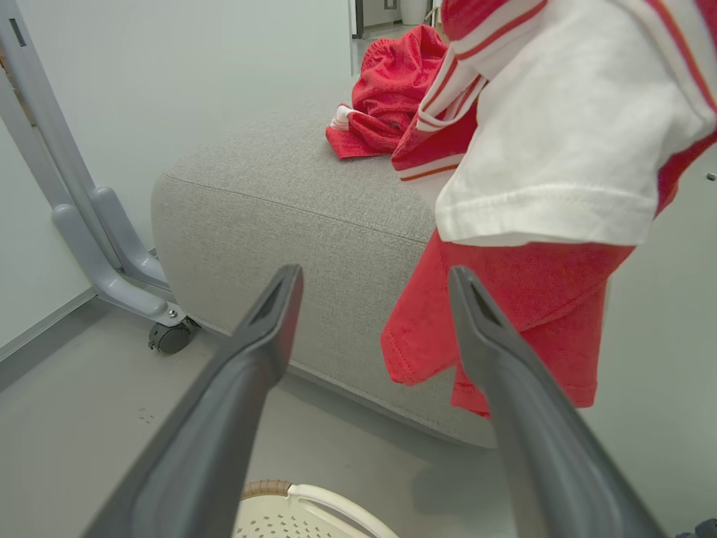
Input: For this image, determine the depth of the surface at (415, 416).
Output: 16.2 inches from the camera.
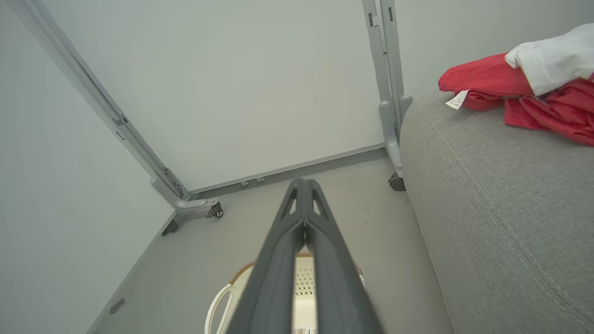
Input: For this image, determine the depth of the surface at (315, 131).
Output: 33.8 inches from the camera.
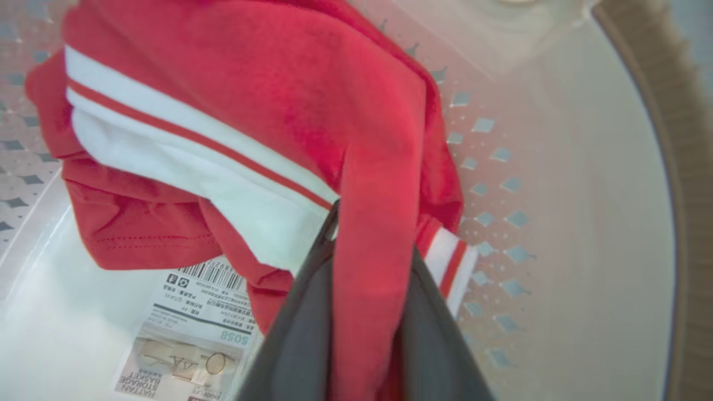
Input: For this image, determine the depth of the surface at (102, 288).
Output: 5.7 inches from the camera.
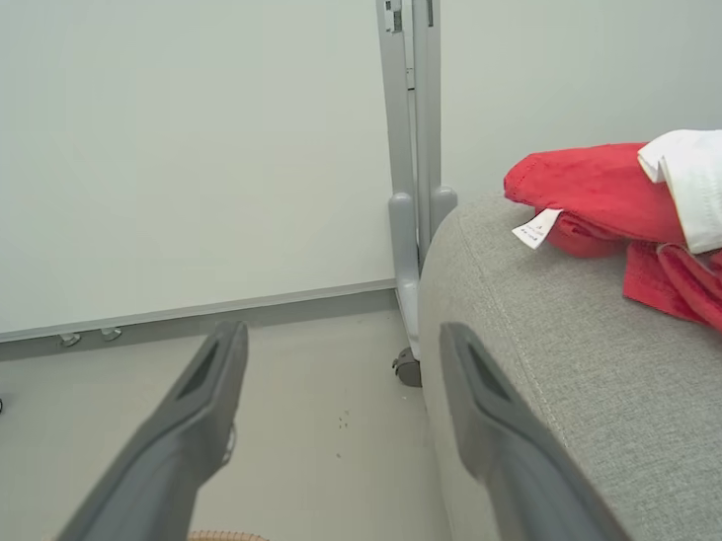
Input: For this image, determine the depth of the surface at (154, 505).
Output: 2.4 inches from the camera.
